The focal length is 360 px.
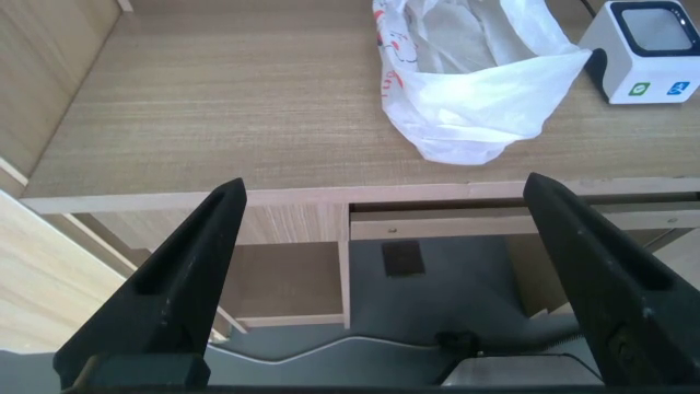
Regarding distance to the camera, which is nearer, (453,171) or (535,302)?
(453,171)

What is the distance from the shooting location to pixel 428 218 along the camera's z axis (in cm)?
44.9

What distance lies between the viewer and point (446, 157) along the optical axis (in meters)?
0.360

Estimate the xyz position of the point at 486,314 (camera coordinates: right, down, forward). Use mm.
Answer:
(361, 297, 980)

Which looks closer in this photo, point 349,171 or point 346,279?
point 349,171

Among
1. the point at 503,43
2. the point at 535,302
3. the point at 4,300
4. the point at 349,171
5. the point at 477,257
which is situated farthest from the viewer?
the point at 477,257

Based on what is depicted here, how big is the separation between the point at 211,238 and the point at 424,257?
1.009 meters

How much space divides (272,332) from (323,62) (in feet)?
2.405

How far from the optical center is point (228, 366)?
902 mm

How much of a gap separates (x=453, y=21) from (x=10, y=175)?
21.16 inches

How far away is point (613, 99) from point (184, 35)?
54.5 cm

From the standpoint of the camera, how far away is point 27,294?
53.7 cm

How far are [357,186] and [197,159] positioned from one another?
0.543 feet

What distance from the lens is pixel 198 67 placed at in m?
0.443

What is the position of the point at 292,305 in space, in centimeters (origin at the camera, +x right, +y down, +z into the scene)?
(-14.6, 24.3, 86.8)

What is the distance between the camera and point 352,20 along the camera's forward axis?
0.508m

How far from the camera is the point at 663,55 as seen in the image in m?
0.392

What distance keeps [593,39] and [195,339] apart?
53.8 centimetres

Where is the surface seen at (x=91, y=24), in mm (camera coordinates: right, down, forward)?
(-329, -227, 445)

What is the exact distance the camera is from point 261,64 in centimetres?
45.0

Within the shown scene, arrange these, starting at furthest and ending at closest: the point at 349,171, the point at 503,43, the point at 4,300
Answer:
the point at 4,300
the point at 503,43
the point at 349,171

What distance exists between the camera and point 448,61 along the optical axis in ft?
1.494
